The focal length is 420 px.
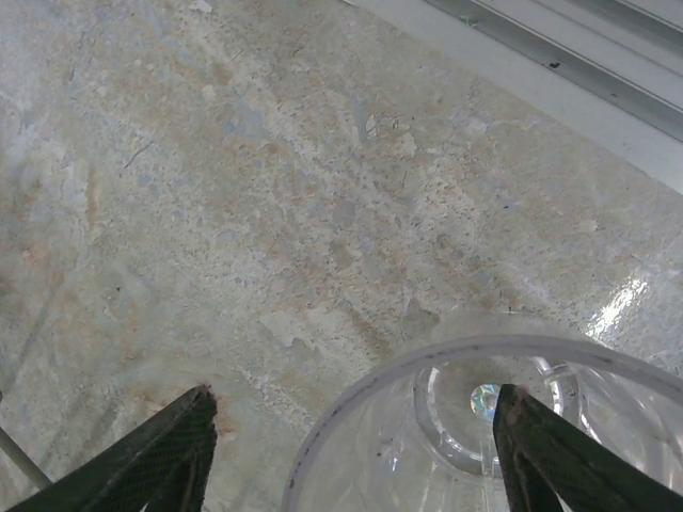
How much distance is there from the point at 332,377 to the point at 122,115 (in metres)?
0.150

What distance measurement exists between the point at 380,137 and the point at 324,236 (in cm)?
4.3

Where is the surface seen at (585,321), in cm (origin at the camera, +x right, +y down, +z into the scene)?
(8.1, 2.2, 14.0)

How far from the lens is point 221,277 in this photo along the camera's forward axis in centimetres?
17.8

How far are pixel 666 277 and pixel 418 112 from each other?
0.099 meters

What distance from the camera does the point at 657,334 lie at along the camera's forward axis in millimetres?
135

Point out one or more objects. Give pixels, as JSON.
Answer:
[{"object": "lone clear cup", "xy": [448, 421]}]

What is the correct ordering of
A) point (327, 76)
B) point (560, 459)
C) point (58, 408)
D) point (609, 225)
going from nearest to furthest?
point (560, 459) → point (609, 225) → point (327, 76) → point (58, 408)

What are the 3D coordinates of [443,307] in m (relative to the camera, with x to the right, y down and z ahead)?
(0.036, 0.019, 0.153)

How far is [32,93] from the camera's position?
20.4 cm

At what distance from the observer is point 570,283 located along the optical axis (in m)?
0.141

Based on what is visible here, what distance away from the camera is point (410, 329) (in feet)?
0.515

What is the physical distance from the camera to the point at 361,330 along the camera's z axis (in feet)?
0.532

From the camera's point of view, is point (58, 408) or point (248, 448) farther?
point (58, 408)

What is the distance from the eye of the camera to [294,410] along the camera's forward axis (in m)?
0.172

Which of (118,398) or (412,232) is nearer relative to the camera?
(412,232)

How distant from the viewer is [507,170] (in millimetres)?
145

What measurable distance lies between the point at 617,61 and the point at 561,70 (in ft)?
0.059
